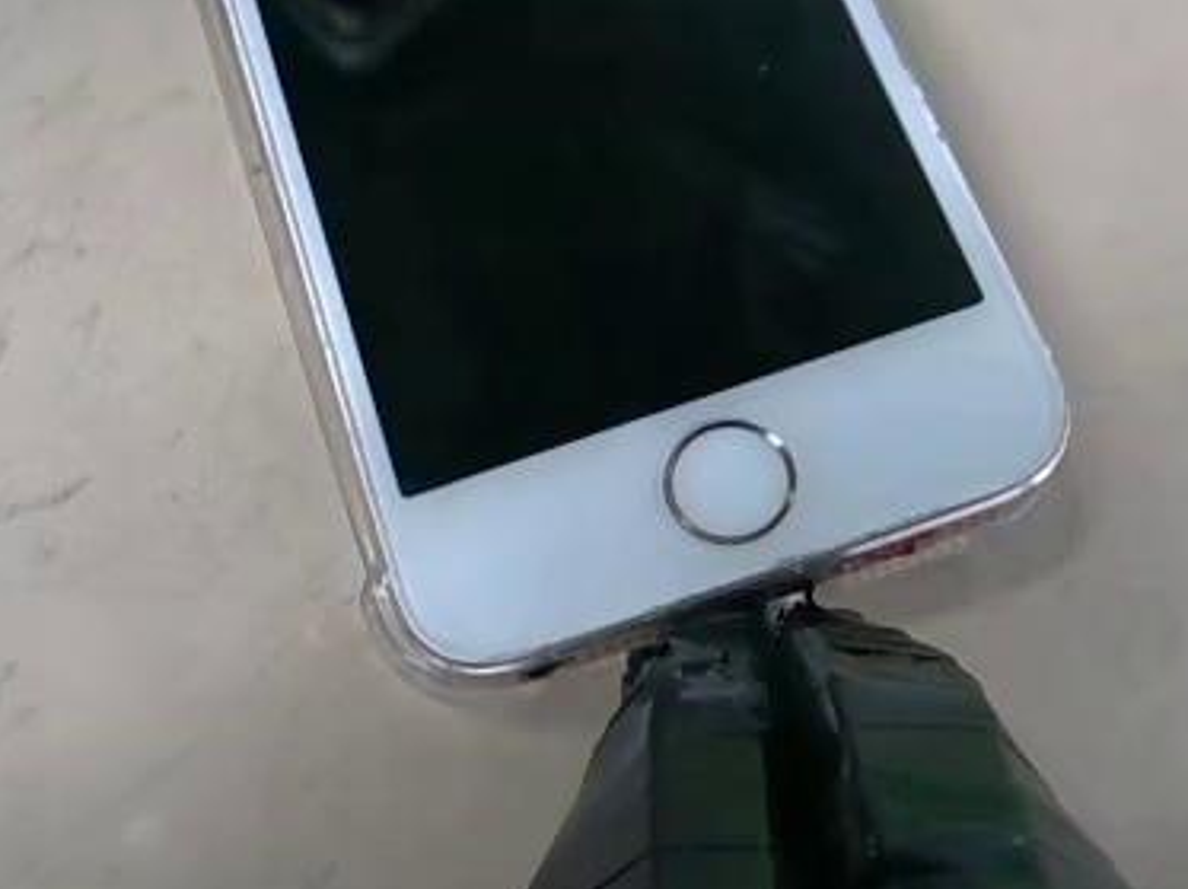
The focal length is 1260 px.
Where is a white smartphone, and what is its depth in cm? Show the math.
Location: (667, 332)
Opposite edges: (275, 253), (904, 67)
Span in pixels = sqrt((904 - 275)^2 + (253 - 67)^2) = 656 px
Physical span: about 5.8 cm
Depth = focal length * physical span / span in pixels = 1260 * 5.8 / 656 = 11.1 cm
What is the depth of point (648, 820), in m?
0.067
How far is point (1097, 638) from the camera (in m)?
0.108
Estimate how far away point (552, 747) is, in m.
0.107
